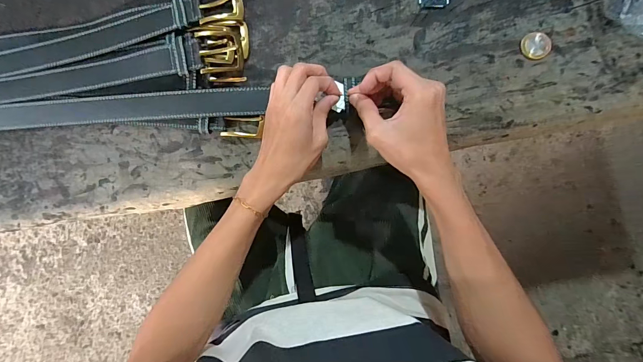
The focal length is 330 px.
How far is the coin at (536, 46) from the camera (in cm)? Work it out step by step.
Endpoints: (519, 46), (552, 46)
Actual size ≈ 3.6 cm
Size in the image = 552 - 519 = 33 px
Depth = focal length · actual size / size in the image = 330 · 3.6 / 33 = 36.0 cm
